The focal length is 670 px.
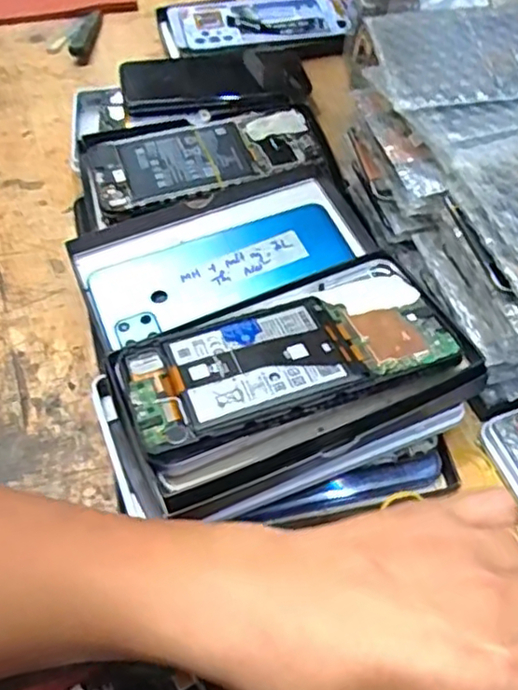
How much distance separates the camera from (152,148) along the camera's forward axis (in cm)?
46.9

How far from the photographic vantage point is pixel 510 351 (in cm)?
33.4

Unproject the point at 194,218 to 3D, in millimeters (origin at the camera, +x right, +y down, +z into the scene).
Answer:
(-42, -84, 439)

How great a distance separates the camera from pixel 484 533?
0.858 feet

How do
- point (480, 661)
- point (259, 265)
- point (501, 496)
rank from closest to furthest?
point (480, 661) → point (501, 496) → point (259, 265)

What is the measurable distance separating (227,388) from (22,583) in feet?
0.389

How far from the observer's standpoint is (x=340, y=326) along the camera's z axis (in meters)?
0.344

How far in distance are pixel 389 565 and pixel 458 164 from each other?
19.7 cm

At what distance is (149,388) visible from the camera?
0.324m

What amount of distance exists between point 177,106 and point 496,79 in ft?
0.863

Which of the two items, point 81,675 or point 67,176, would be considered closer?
point 81,675

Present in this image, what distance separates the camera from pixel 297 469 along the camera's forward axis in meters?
0.316

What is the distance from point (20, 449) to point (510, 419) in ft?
0.888

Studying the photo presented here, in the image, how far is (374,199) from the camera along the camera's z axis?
393 mm

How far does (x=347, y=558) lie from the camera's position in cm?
24.6

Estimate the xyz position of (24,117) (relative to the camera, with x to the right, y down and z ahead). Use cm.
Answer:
(-19.0, -18.6, 54.1)

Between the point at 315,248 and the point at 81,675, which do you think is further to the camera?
the point at 315,248

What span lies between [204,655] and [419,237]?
256mm

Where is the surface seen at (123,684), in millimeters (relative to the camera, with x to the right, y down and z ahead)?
(-59, 148, 296)

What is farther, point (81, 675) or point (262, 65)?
point (262, 65)

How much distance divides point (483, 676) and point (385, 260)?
0.225m

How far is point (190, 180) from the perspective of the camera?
0.454 metres

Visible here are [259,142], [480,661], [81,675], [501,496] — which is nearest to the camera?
[480,661]
